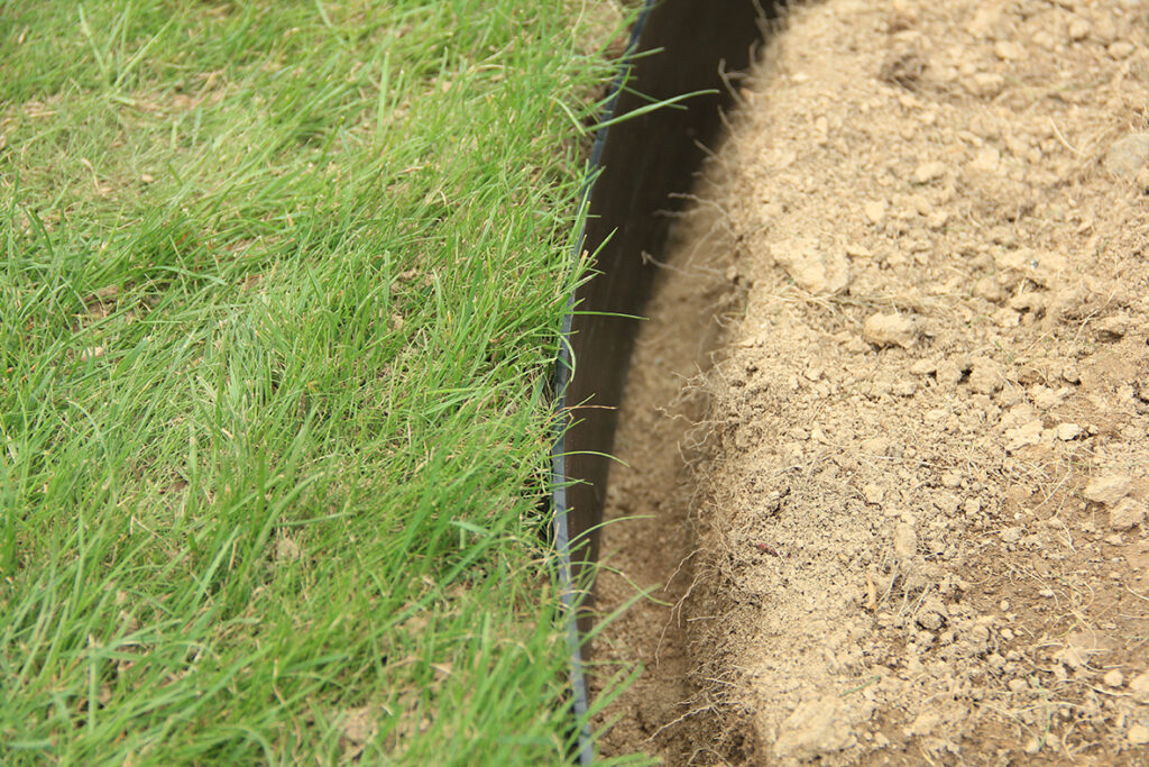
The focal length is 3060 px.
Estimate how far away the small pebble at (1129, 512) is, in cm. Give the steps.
Edge pixels: (1109, 514), (1145, 513)
Real span ≈ 2.2 cm
Span in the image = √((1145 - 1109)² + (514 - 513)²) = 36 px
Distance = focal length × real span / span in the image = 3060 × 2.2 / 36 = 187.0 cm
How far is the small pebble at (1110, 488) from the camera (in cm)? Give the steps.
Edge pixels: (1084, 487), (1129, 492)
Real span ≈ 2.6 cm
Span in the image = √((1129 - 1084)² + (492 - 487)²) = 45 px
Distance = focal length × real span / span in the image = 3060 × 2.6 / 45 = 176.8 cm
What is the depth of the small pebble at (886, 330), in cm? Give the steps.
Edge pixels: (862, 331), (916, 332)
Real span ≈ 3.3 cm
Span in the image = √((916 - 862)² + (332 - 331)²) = 54 px
Distance = focal length × real span / span in the image = 3060 × 3.3 / 54 = 187.0 cm
